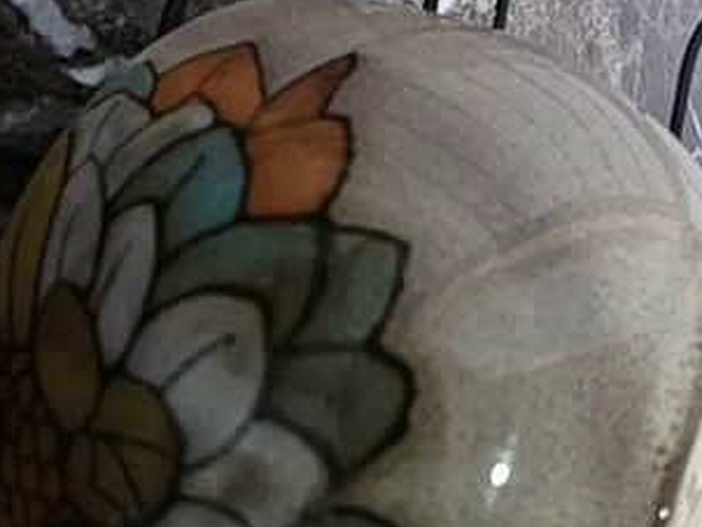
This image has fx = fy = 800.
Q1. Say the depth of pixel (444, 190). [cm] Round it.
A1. 6cm

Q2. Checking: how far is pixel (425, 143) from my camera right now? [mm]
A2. 67mm

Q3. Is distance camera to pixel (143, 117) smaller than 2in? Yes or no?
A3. no

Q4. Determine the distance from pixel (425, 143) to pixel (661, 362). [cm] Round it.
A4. 3cm

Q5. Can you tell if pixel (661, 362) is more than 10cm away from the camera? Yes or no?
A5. no

